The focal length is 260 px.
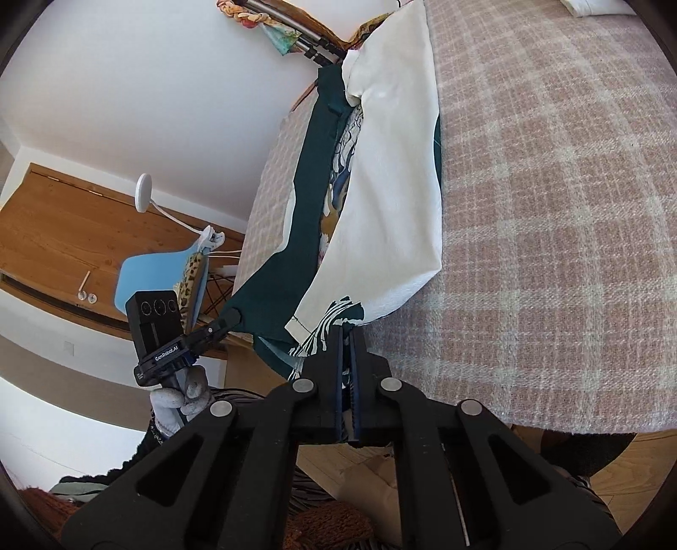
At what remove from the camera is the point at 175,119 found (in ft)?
2.45

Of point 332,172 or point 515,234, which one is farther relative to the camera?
point 332,172

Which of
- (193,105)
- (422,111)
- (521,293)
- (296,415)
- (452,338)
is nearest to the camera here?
(296,415)

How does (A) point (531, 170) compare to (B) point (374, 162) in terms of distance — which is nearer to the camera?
(A) point (531, 170)

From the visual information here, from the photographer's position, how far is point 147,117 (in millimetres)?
713

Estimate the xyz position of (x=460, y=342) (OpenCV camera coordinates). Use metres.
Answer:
(0.069, 0.042, 0.134)

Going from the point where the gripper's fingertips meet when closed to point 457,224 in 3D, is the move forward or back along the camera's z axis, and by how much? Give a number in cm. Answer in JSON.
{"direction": "forward", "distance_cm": 2.7}

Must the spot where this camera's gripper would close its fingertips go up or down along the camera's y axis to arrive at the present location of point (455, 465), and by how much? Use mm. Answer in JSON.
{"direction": "down", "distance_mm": 21}

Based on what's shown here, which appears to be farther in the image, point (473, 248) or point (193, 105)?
point (193, 105)

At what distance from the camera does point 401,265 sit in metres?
0.17

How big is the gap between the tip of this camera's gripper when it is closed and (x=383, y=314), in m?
0.05

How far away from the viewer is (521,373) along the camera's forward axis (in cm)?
10.1

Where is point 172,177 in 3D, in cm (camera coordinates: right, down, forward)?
(-97.8, -53.7, 123.9)

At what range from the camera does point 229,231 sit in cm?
176.3

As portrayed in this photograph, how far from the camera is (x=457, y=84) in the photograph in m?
0.18

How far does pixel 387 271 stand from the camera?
0.18 meters

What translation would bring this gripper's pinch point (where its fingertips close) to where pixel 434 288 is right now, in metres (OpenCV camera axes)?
(0.059, -0.024, 0.029)

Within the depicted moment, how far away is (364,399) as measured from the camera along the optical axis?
75 mm

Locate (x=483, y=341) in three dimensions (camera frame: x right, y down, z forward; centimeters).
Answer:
(7.8, 3.9, 12.3)

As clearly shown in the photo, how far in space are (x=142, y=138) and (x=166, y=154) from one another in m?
0.17

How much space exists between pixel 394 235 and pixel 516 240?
0.09m

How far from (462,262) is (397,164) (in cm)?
10.7

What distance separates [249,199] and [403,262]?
4.777 feet

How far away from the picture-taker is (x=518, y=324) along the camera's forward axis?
4.30 inches

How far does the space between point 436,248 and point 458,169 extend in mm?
61

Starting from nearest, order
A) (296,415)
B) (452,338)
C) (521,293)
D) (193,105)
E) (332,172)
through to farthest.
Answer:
(296,415) → (521,293) → (452,338) → (332,172) → (193,105)

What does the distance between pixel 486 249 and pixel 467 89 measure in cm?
14.8
